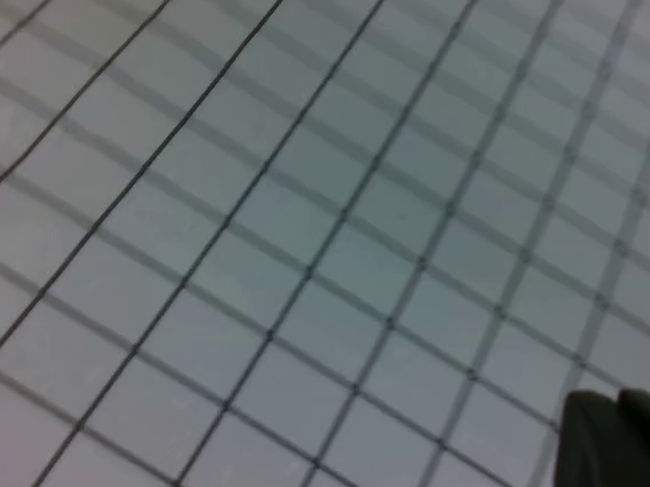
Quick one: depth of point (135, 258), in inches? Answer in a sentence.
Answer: From where the picture was taken, point (135, 258) is about 13.6 in away.
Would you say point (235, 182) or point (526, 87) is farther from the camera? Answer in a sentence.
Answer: In this photo, of point (235, 182) and point (526, 87), the more distant one is point (526, 87).
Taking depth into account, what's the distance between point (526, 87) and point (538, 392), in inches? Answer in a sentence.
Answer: The actual distance between point (526, 87) and point (538, 392) is close to 7.9 in.
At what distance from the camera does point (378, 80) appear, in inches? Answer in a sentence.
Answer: Point (378, 80) is at a depth of 16.8 in.
